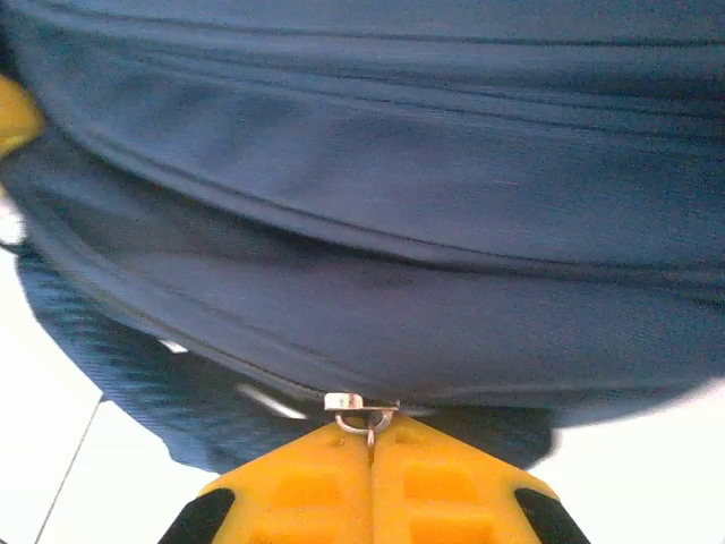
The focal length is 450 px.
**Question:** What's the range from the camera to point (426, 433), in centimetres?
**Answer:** 8.0

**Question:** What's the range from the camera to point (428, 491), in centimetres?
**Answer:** 7.1

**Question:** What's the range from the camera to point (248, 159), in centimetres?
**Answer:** 11.5

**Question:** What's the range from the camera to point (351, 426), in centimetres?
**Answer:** 8.3

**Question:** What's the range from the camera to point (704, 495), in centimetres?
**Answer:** 12.7

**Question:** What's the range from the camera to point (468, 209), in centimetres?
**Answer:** 10.2

